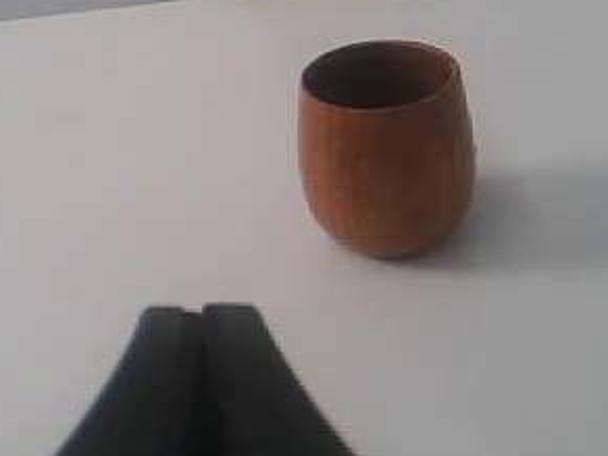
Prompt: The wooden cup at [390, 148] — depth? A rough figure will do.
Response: approx. 41cm

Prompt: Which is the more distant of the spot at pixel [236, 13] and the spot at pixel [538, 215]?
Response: the spot at pixel [236, 13]

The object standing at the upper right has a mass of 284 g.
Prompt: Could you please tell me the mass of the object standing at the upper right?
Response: Its mass is 284 g.

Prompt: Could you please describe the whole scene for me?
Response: A brown wooden cup with a rounded body and an open top stands upright on a pale, mostly bare surface, casting a soft shadow to its right. Two dark gripper fingers, close together, reach in from the bottom edge towards the left. The image is slightly blurry and softly lit.

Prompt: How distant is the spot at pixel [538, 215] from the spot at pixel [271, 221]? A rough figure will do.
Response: approx. 12cm

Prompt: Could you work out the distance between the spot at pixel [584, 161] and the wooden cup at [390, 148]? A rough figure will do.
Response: approx. 14cm

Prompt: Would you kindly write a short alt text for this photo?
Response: A rounded brown wooden cup stands on a plain white surface, with dark gripper fingers in the foreground.

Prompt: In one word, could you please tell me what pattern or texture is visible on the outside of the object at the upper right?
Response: Woodgrain

